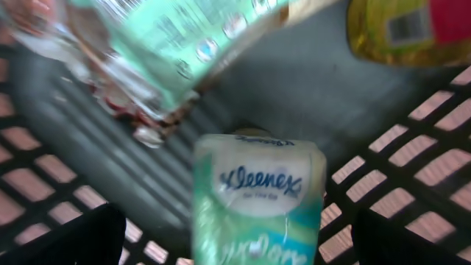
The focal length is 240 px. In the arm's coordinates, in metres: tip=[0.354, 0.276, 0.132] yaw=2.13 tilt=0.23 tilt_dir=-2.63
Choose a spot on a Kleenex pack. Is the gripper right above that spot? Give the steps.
Kleenex pack: at (257, 199)
Spot straight below the gripper: (233, 217)
Offset right in the image: about 0.009 m
Offset up in the image: about 0.011 m
Image right, in the arm's axes = (cos(yaw), sin(yaw)) = (cos(2.13), sin(2.13)) = (-0.531, 0.848)
Image up, in the arm's axes = (-sin(yaw), cos(yaw)) = (-0.848, -0.531)
Move = offset right * image right + offset up * image up = 0.009 * (-0.531, 0.848) + 0.011 * (-0.848, -0.531) = (-0.014, 0.002) m
New position = tip + move = (0.354, 0.276) + (-0.014, 0.002) = (0.340, 0.278) m
Distance to move = sqrt((-0.014)^2 + 0.002^2) = 0.014 m
Lined up (within 0.02 m)? 0.014 < 0.02, so yes
